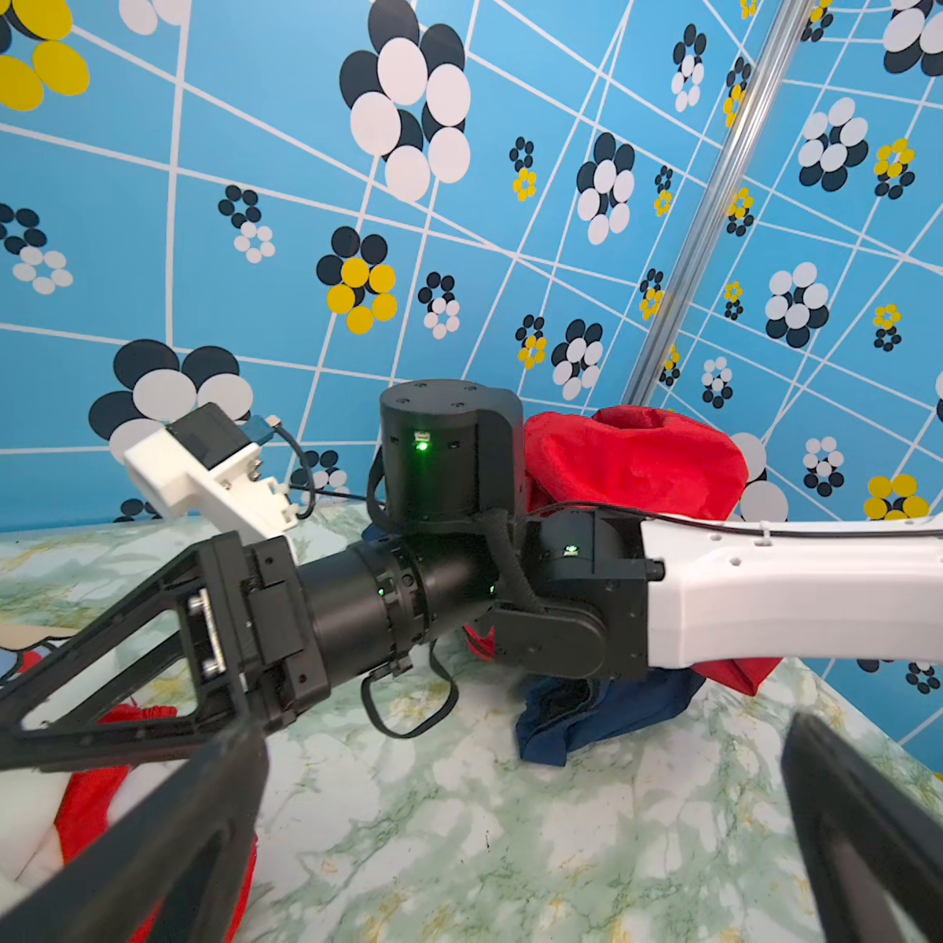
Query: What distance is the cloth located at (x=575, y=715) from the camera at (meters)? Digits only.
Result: 0.482
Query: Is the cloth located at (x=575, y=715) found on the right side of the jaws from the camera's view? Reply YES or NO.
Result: YES
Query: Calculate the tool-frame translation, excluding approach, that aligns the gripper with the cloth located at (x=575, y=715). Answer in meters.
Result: right by 0.055; down by 0.340
